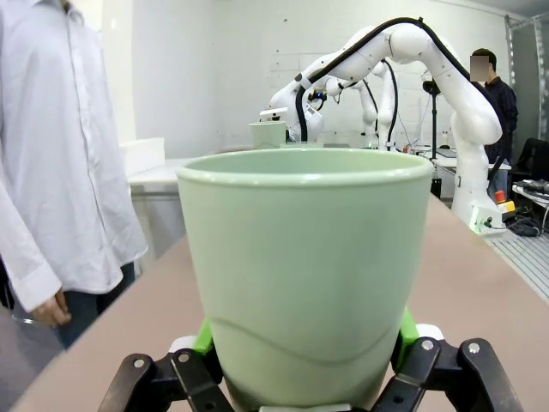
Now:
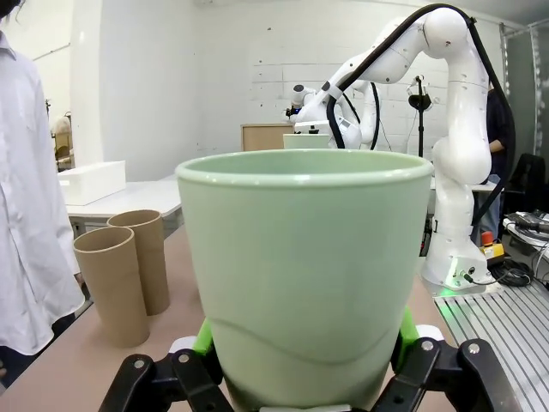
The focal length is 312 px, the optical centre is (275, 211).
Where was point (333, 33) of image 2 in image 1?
[346, 25]
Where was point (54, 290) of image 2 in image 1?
[121, 235]
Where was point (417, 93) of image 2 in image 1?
[430, 79]
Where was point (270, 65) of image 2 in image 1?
[286, 55]
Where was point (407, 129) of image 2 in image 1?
[418, 115]
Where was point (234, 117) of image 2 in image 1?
[252, 104]
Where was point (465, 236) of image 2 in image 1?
[483, 189]
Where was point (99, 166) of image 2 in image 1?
[139, 141]
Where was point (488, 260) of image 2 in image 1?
[502, 214]
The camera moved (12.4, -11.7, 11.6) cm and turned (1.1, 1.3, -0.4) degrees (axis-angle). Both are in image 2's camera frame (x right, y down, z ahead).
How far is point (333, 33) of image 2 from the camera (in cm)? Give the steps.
In image 1: (346, 25)
Lens distortion: too large to triangulate
Estimated depth ≈ 307.1 cm
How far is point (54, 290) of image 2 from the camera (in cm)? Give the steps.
In image 1: (121, 235)
Lens distortion: too large to triangulate
Estimated depth ≈ 58.8 cm
